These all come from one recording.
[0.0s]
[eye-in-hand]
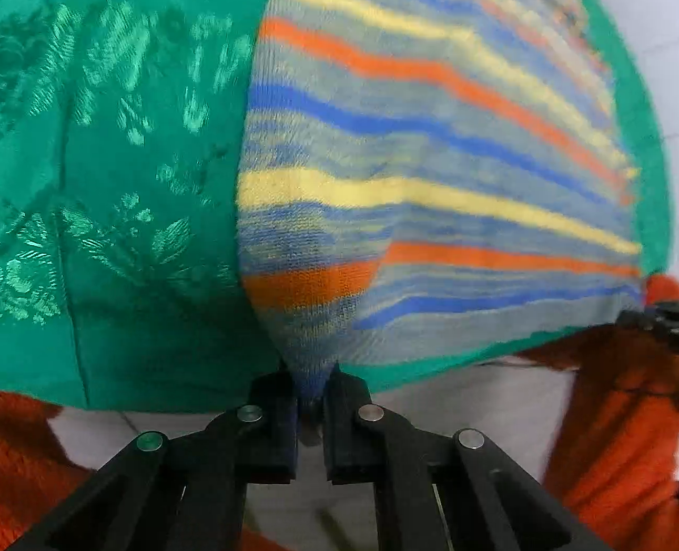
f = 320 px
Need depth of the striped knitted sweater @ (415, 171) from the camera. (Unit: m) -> 0.109
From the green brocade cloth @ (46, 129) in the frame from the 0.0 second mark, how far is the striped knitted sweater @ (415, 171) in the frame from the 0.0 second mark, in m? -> 0.121
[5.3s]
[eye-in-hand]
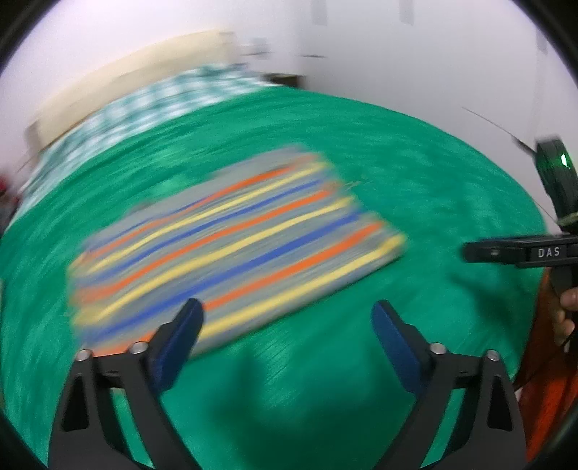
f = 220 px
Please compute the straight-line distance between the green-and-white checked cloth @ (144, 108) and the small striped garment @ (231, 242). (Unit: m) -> 1.242
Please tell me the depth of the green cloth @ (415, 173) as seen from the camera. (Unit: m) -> 0.321
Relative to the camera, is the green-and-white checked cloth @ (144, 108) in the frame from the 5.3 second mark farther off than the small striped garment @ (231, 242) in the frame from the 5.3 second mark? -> yes
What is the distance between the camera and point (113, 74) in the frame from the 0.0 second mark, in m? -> 0.062
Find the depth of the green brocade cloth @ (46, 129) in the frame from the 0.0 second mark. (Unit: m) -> 0.058
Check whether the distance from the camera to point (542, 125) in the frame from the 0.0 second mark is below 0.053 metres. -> no
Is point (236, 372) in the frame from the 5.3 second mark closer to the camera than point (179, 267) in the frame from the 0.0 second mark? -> no
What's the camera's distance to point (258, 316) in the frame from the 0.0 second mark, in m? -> 0.096
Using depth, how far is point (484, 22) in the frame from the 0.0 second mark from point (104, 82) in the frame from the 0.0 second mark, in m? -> 0.164
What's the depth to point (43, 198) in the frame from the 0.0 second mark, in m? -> 0.064
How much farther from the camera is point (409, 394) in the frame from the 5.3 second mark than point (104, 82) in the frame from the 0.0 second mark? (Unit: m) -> 0.059
